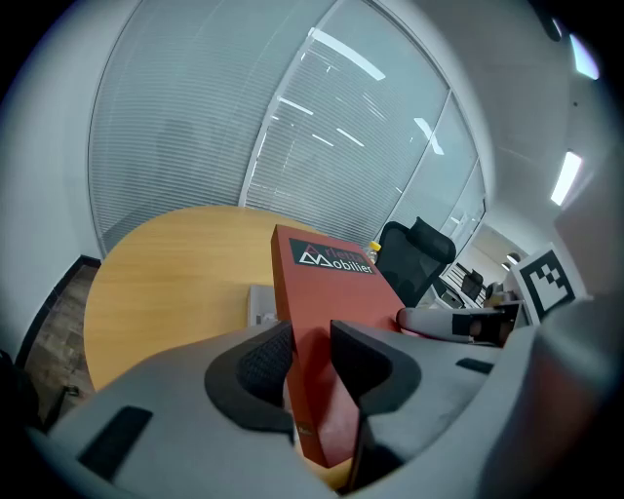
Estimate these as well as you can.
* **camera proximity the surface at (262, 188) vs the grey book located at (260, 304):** grey book located at (260, 304)
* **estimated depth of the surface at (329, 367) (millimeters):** 94
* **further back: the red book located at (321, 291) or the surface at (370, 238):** surface at (370, 238)
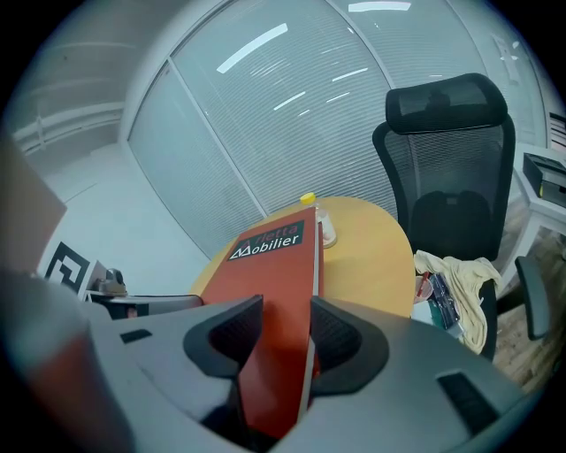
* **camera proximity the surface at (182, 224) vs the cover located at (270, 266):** cover located at (270, 266)
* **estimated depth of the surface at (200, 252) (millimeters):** 1505
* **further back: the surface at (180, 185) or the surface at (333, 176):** surface at (180, 185)
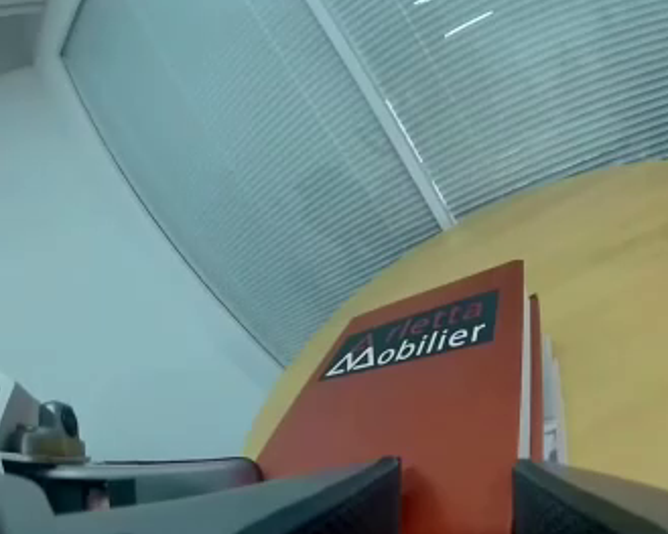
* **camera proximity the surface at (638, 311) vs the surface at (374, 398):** surface at (374, 398)
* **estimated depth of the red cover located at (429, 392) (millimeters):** 123
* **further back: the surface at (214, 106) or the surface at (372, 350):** surface at (214, 106)
